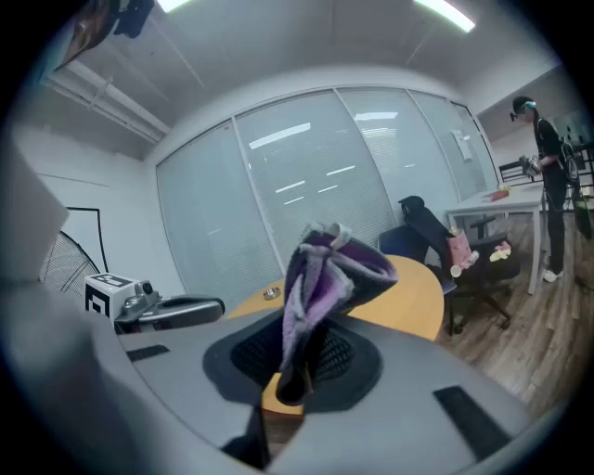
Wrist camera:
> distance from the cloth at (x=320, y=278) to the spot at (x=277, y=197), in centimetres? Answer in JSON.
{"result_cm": 114.8}
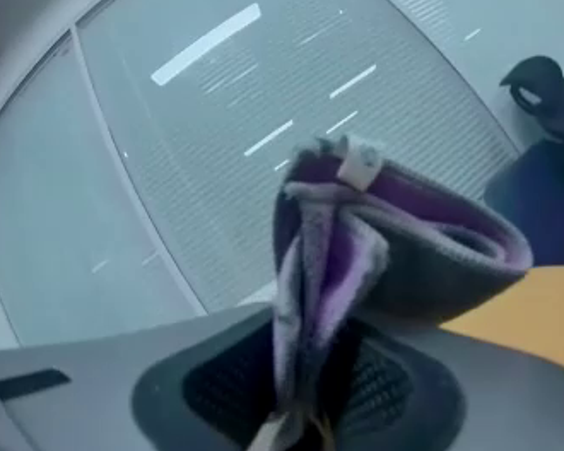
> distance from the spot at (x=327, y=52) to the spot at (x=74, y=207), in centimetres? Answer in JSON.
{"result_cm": 107.1}
